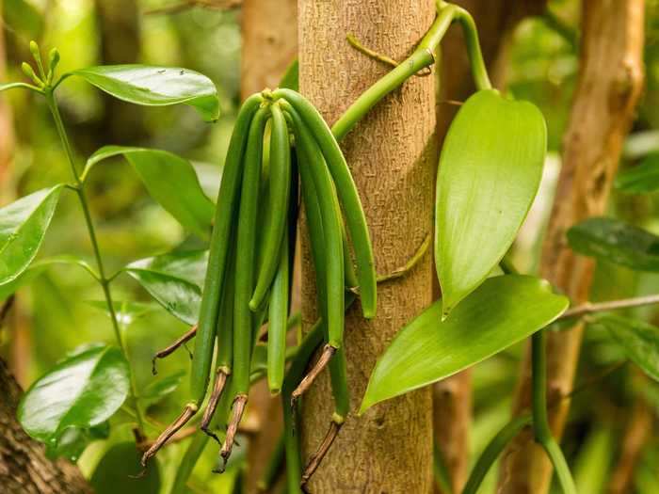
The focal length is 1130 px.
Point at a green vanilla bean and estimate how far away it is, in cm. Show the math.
Pixel: (218, 249)
Endpoints: (193, 402), (249, 97)
Size in the image = √((249 - 193)² + (402 - 97)²) = 310 px
Actual size ≈ 16.9 cm
Depth = focal length · actual size / size in the image = 1130 · 16.9 / 310 = 61.6 cm
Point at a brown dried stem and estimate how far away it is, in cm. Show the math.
Pixel: (215, 401)
Endpoints: (206, 433), (223, 367)
Size in the image = √((223 - 206)² + (433 - 367)²) = 68 px
Actual size ≈ 3.6 cm
Depth = focal length · actual size / size in the image = 1130 · 3.6 / 68 = 59.8 cm
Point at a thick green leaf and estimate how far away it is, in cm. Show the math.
Pixel: (484, 188)
Endpoints: (448, 312), (508, 102)
Size in the image = √((508 - 448)² + (312 - 102)²) = 218 px
Actual size ≈ 12.4 cm
Depth = focal length · actual size / size in the image = 1130 · 12.4 / 218 = 64.3 cm
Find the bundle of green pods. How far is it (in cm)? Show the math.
Pixel: (269, 255)
Endpoints: (224, 458), (306, 100)
Size in the image = √((306 - 224)² + (458 - 100)²) = 367 px
Actual size ≈ 19.8 cm
Depth = focal length · actual size / size in the image = 1130 · 19.8 / 367 = 61.0 cm
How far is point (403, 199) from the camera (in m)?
0.663
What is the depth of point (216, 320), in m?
0.619
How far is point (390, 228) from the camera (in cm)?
66.2
